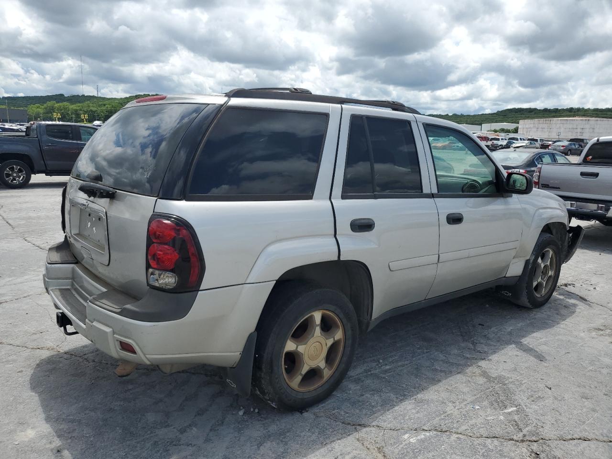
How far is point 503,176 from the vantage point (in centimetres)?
423

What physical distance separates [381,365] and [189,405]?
4.61ft

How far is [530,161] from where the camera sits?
11.0m

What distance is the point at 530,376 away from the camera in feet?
11.5

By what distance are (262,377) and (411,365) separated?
4.56 ft

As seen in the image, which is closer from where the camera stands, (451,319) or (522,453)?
(522,453)

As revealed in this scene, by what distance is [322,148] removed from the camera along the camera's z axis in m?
3.01

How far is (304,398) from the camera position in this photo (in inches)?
115

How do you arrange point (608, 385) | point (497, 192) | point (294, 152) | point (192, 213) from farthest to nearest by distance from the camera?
point (497, 192) → point (608, 385) → point (294, 152) → point (192, 213)

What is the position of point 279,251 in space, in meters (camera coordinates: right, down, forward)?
(-0.14, 0.12, 2.63)

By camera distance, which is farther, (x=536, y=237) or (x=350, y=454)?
(x=536, y=237)

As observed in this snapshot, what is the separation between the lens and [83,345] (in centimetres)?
379

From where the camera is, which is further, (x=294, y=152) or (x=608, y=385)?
(x=608, y=385)

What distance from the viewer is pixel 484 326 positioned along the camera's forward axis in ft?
14.7

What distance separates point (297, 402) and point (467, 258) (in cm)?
184

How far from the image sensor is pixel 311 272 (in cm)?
298

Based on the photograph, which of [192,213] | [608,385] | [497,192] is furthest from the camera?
[497,192]

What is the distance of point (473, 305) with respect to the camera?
5035 mm

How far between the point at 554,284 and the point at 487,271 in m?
1.40

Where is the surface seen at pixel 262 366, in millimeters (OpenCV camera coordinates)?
(-238, 754, 2689)

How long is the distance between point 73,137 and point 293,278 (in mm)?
13622

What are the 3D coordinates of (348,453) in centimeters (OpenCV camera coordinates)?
(22, 119, 258)

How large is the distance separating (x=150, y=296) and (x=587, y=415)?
272 centimetres
